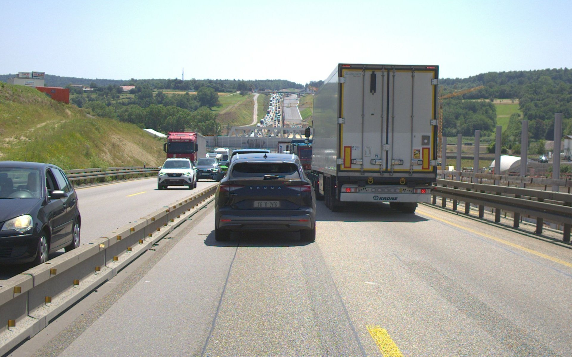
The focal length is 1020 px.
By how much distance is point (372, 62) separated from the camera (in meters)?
25.8

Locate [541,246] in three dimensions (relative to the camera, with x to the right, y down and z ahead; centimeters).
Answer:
(456, 126, 1810)

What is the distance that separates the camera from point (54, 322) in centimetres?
911

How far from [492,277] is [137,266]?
4.85 metres

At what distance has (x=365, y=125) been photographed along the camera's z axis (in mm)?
25951

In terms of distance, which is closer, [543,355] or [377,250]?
[543,355]

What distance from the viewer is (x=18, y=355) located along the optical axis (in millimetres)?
7912

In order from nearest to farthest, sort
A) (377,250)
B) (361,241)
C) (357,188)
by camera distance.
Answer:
(377,250)
(361,241)
(357,188)

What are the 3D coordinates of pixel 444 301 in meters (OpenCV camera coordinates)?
(1.76, 1.38, 11.20)

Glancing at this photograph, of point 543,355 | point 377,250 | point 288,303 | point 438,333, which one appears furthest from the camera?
point 377,250

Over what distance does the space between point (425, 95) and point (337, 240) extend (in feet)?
26.5

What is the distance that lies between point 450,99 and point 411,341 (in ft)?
58.6

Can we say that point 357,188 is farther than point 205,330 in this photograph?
Yes

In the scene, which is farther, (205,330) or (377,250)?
(377,250)

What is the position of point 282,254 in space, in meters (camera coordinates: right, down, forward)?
(-0.03, 1.24, 16.01)

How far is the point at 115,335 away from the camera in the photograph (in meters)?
8.81

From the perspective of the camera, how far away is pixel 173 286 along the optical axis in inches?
475

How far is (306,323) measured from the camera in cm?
950

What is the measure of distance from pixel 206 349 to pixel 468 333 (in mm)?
2443

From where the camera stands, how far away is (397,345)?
846 cm

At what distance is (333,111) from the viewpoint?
106 feet

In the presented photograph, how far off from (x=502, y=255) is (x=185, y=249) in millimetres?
5158

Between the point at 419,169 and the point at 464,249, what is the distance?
861cm
